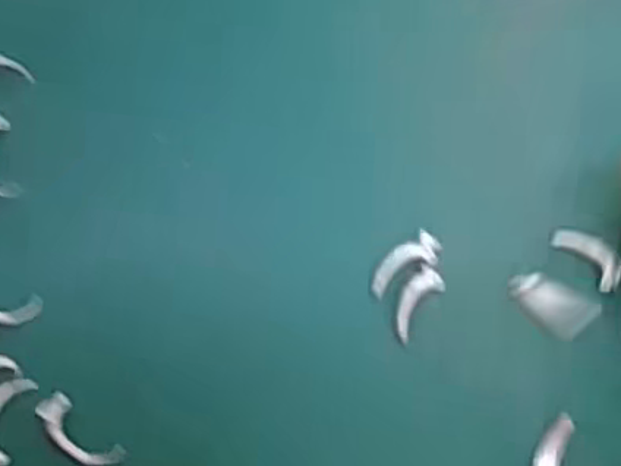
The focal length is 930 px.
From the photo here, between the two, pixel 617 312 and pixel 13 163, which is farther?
pixel 617 312

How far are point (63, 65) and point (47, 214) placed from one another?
0.132 ft

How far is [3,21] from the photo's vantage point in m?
0.240

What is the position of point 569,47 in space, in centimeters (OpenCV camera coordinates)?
(7.1, -5.1, 26.3)

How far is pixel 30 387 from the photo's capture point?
23.5 cm

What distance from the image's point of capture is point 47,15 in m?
0.243

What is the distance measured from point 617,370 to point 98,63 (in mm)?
164

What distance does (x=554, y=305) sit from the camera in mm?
255

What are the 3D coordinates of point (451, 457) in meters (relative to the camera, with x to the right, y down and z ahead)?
(0.038, 0.061, 0.255)

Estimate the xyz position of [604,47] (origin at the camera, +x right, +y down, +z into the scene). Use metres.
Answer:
(0.081, -0.052, 0.266)

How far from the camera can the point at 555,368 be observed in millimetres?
258

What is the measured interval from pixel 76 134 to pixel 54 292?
42mm

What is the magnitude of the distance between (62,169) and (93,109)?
18mm

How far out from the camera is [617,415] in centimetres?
26.2

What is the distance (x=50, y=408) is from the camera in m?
0.232

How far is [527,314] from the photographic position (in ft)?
0.839

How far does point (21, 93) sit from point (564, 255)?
0.153 meters

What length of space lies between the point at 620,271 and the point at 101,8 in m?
0.158

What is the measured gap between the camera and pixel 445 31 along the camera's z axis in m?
0.262
